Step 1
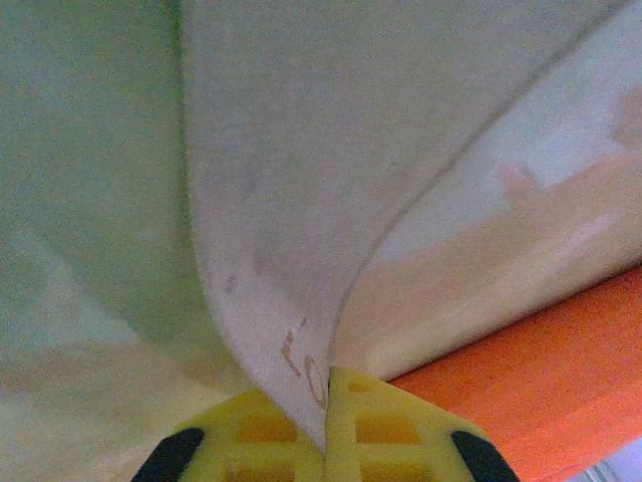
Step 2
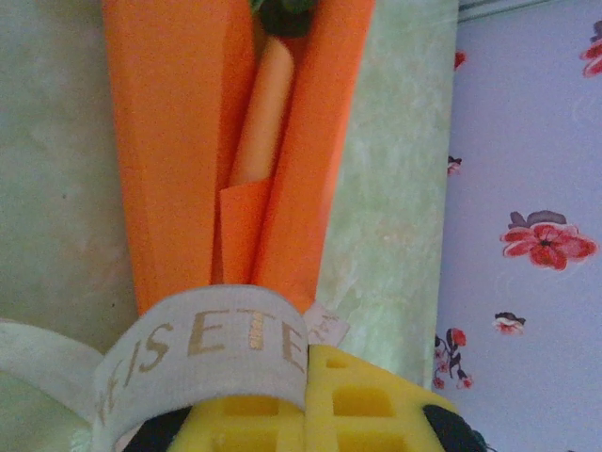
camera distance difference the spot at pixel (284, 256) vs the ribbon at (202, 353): 119 mm
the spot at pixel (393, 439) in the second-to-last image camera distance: 72 mm
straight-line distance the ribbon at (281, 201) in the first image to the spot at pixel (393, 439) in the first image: 50 mm
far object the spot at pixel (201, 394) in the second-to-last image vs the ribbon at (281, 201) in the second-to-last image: the spot at pixel (201, 394) in the second-to-last image
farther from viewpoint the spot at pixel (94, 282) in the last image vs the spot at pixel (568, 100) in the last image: the spot at pixel (568, 100) in the last image
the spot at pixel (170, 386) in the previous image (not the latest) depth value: 67 mm
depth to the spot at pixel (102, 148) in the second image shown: 165 mm
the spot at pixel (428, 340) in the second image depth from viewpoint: 563 mm
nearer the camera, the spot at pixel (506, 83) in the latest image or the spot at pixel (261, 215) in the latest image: the spot at pixel (261, 215) in the latest image
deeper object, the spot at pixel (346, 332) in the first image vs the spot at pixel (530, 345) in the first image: the spot at pixel (530, 345) in the first image
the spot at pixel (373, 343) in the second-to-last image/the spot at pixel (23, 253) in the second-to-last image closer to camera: the spot at pixel (23, 253) in the second-to-last image
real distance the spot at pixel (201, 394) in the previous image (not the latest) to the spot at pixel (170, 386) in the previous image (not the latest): 11 mm
